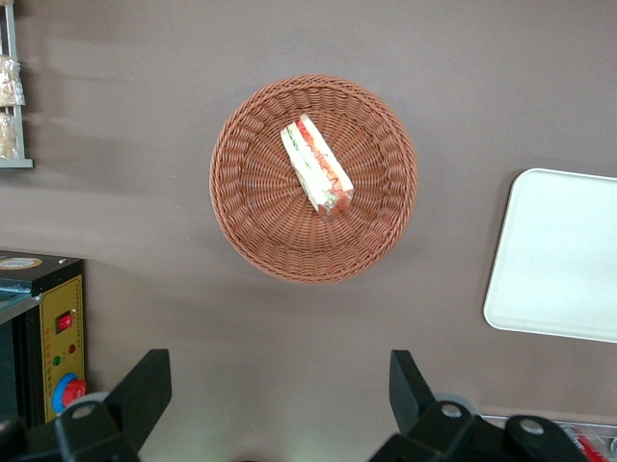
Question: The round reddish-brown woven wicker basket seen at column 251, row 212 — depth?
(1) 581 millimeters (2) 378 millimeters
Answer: (1) 581 millimeters

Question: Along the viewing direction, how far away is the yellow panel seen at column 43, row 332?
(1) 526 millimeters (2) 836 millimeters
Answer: (1) 526 millimeters

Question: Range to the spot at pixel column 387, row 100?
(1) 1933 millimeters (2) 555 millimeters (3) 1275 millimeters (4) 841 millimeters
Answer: (2) 555 millimeters

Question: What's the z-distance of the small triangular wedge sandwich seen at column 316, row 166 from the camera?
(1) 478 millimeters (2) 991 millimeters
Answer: (1) 478 millimeters

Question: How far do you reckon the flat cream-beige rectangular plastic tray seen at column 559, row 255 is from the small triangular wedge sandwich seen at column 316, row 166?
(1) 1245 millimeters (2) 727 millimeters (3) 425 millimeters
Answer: (3) 425 millimeters

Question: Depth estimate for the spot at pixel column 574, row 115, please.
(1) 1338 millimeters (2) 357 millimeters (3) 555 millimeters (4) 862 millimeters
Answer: (3) 555 millimeters

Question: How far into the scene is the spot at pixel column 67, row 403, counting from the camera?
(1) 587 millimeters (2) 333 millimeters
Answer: (1) 587 millimeters

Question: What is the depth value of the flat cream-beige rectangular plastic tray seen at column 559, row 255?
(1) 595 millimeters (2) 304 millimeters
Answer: (1) 595 millimeters

